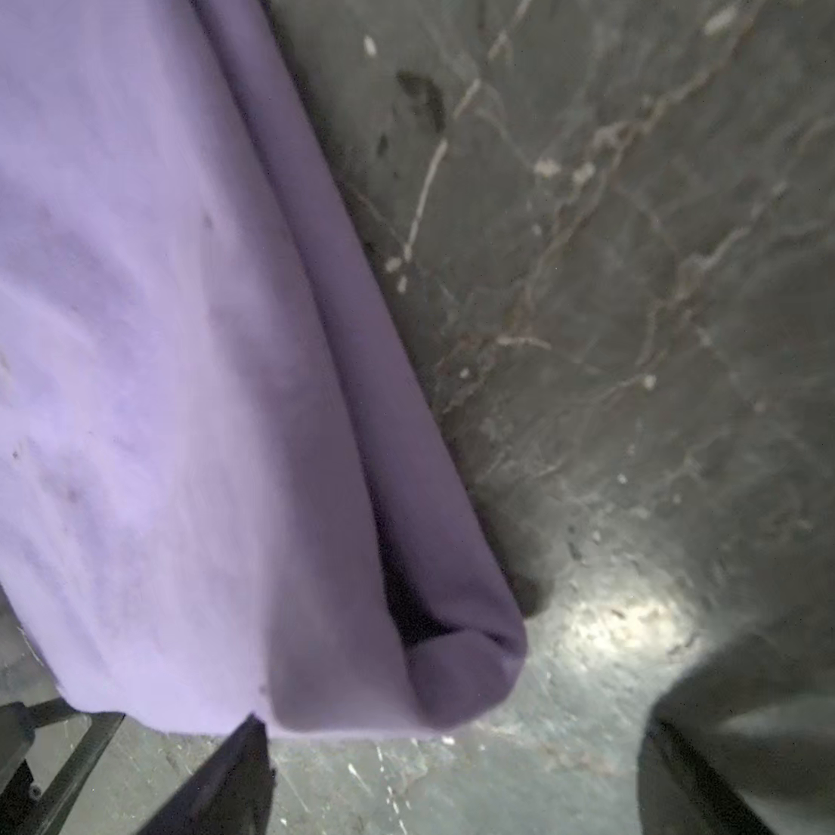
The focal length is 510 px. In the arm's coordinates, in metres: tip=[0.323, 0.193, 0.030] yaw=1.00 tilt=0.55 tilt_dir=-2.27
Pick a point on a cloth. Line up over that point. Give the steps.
Cloth: at (99, 278)
Going straight down, the gripper lands at: (459, 735)
Error right in the image ≈ -0.088 m
Error up in the image ≈ 0.073 m
Image right, in the arm's axes = (cos(yaw), sin(yaw)) = (cos(1.00), sin(1.00)) = (0.540, 0.841)
Image up, in the arm's axes = (-sin(yaw), cos(yaw)) = (-0.841, 0.540)
Move = error right × image right + error up × image up = -0.088 × (0.540, 0.841) + 0.073 × (-0.841, 0.540) = (-0.109, -0.035) m
Goal = tip + move = (0.323, 0.193) + (-0.109, -0.035) = (0.214, 0.158) m
Length of the move = √((-0.109)² + (-0.035)²) = 0.114 m
Lined up to begin with (within 0.02 m)? 0.114 ≥ 0.02, so no
